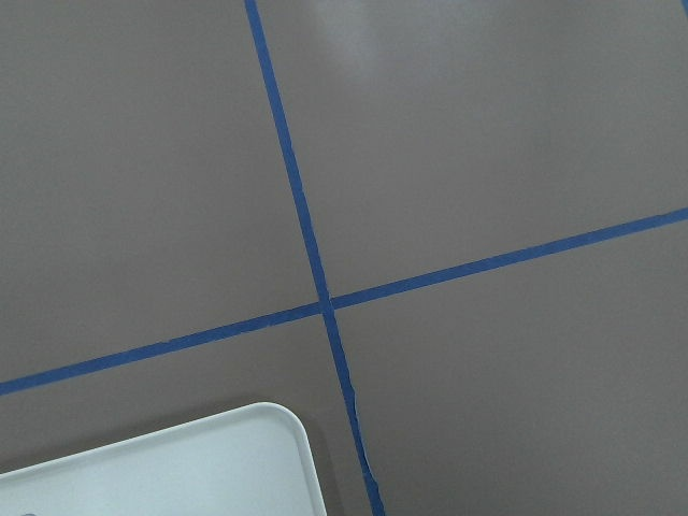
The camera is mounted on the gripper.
### Need depth of the spot at pixel 217,95 from the camera. (Unit: cm) No need to be exact.
44 cm

### Need depth of the spot at pixel 419,362 from the camera. (Unit: cm) No need to be exact.
41 cm

### Need depth of the spot at pixel 667,483 from the camera. (Unit: cm) No need to be exact.
40 cm

